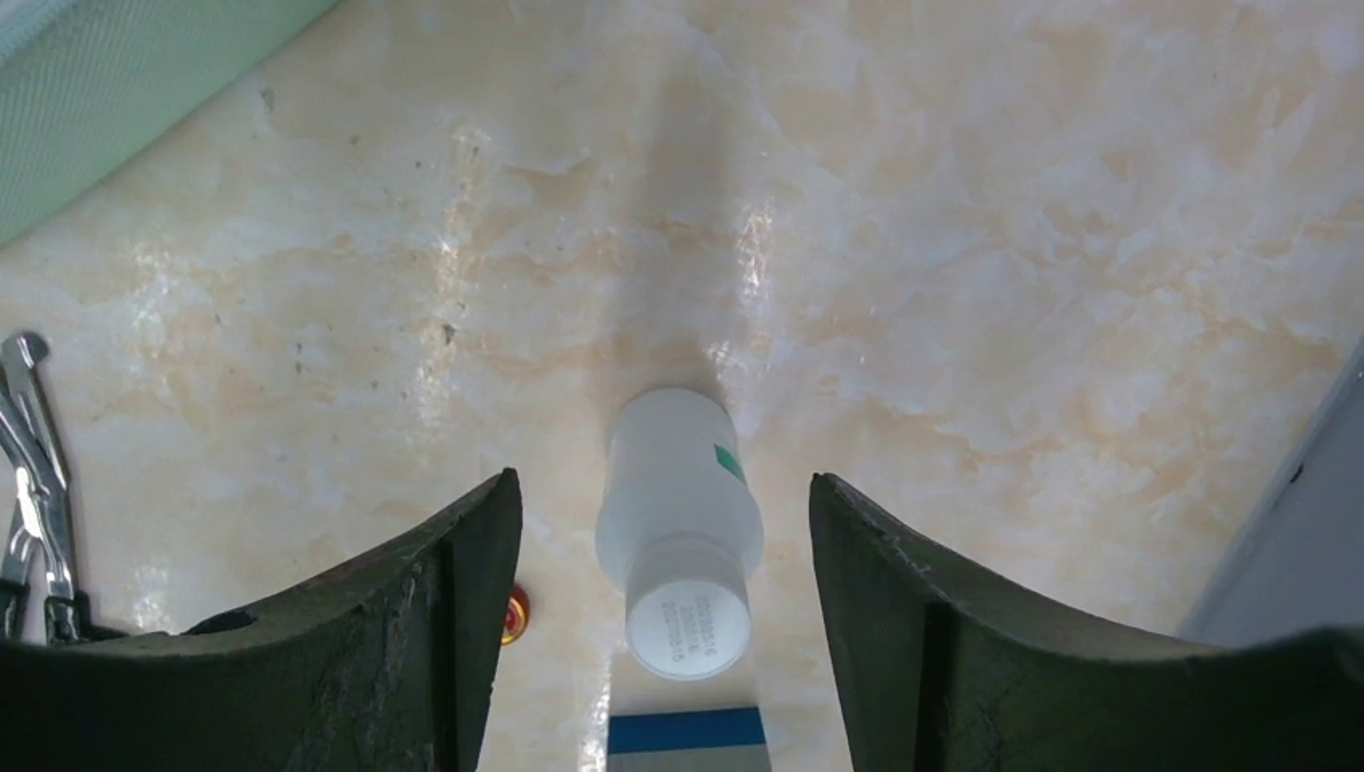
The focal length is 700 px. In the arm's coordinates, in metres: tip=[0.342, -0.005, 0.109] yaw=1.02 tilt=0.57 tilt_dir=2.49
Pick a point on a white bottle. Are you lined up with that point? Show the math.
White bottle: at (679, 523)
Spot straight below the gripper: (650, 369)
Error right in the picture ≈ 0.004 m
Error up in the picture ≈ -0.015 m
Picture right, in the arm's axes = (cos(yaw), sin(yaw)) = (cos(1.02), sin(1.02)) = (0.523, 0.852)
Picture up, in the arm's axes = (-sin(yaw), cos(yaw)) = (-0.852, 0.523)
Move = error right × picture right + error up × picture up = 0.004 × (0.523, 0.852) + (-0.015) × (-0.852, 0.523) = (0.015, -0.004) m
New position = tip + move = (0.342, -0.005) + (0.015, -0.004) = (0.357, -0.009) m
Length of the move = √(0.015² + (-0.004)²) = 0.016 m
Lined up (within 0.02 m)? 0.016 < 0.02, so yes
